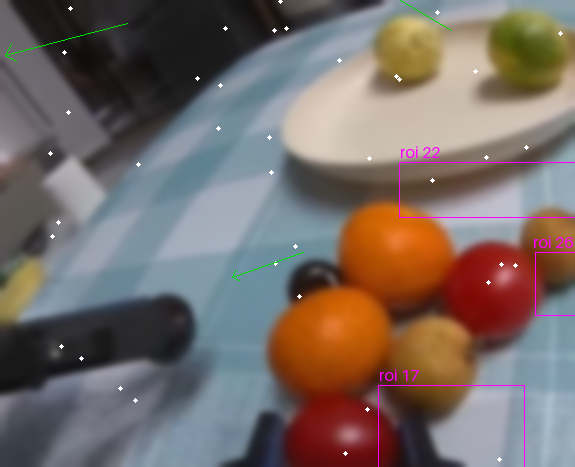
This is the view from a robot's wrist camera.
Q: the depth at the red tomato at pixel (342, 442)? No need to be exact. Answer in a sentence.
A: The camera is 4 inches from the red tomato at pixel (342, 442).
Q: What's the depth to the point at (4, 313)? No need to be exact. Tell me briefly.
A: It's about 21 inches away.
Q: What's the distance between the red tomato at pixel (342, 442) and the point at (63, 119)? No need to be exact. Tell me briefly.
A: Straight line: 138 inches.
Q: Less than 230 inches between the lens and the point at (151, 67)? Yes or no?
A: Yes
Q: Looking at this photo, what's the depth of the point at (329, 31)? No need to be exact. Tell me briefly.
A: It's roughly 22 inches from the lens.
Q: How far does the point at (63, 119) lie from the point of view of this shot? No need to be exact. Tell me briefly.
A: About 118 inches.
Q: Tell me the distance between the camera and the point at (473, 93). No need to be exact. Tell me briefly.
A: 10 inches or so.
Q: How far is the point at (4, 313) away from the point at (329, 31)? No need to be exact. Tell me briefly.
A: Around 23 inches.
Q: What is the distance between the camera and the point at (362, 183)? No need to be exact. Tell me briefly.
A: 9 inches, roughly.
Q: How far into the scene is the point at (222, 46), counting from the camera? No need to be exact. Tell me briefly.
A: It's about 80 inches away.
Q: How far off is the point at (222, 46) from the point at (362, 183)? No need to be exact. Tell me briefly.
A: ~80 inches
